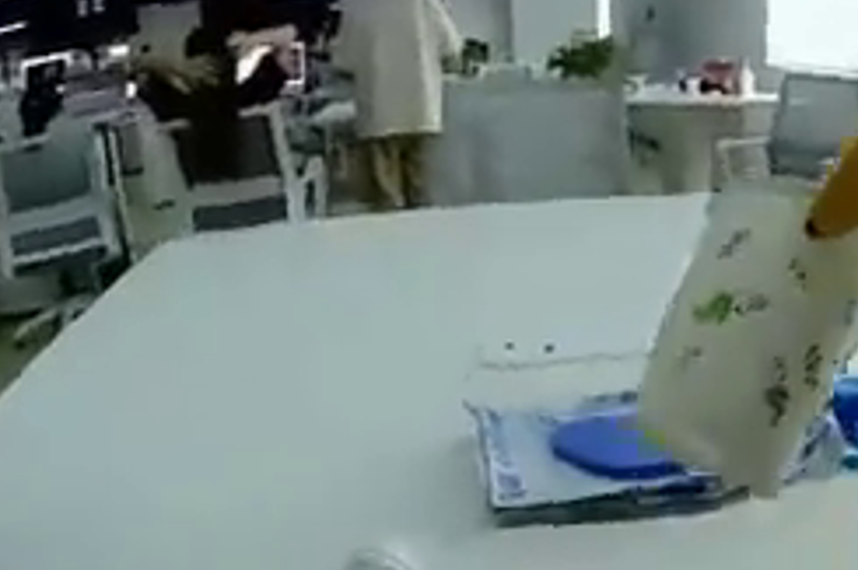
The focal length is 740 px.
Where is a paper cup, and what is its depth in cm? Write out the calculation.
Location: (772, 305)
Edge pixels: (690, 464), (804, 236)
Apparent span = √((804 − 690)² + (464 − 236)²) = 255 px
Actual span ≈ 7.2 cm
Distance from the camera = focal length × actual span / apparent span = 740 × 7.2 / 255 = 20.9 cm
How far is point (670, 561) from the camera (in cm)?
36.1
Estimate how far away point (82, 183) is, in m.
2.548
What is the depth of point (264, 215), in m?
2.557
